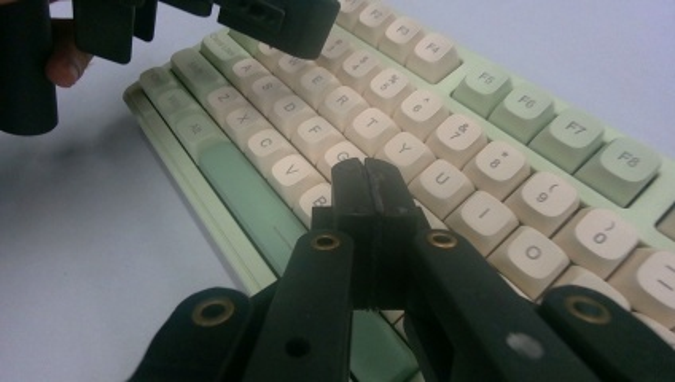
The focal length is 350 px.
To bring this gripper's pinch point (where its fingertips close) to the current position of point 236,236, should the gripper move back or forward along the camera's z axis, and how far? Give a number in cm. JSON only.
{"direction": "forward", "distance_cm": 1.9}

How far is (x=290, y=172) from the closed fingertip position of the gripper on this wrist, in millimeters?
38

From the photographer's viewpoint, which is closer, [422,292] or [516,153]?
[422,292]

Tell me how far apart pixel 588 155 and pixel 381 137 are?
0.07 m

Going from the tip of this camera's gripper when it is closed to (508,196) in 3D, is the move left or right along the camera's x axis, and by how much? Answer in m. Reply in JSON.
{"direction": "right", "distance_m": 0.051}

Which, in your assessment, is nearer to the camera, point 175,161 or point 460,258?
point 460,258

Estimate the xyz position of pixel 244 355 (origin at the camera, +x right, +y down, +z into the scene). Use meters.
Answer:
(-0.014, 0.025, 0.052)

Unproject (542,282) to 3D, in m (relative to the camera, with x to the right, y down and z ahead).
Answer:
(0.062, 0.028, 0.104)

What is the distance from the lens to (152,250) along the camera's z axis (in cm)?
15.7

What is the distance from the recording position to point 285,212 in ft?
0.42

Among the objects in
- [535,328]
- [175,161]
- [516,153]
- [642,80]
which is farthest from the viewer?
[642,80]

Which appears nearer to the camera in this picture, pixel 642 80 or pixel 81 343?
pixel 81 343

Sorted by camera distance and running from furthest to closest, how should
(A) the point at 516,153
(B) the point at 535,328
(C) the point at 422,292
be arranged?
(A) the point at 516,153
(C) the point at 422,292
(B) the point at 535,328

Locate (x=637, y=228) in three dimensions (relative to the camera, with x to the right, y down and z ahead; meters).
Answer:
(0.097, 0.012, 0.111)

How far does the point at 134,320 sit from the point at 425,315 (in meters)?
0.13

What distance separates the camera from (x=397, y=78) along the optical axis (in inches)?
5.88

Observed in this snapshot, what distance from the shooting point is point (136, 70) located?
8.90 inches

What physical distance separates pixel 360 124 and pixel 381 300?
8.2 centimetres

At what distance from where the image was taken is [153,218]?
165mm

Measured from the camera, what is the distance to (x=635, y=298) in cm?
9.9

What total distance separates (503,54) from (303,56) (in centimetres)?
13.5

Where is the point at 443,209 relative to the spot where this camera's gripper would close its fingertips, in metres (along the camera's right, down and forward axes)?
(0.028, 0.000, 0.009)

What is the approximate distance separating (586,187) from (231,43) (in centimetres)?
17.5

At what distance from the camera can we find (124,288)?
14.8 centimetres

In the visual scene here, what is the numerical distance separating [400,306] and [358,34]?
14.3 centimetres

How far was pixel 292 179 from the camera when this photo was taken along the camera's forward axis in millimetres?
134

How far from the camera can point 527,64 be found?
19.7 centimetres
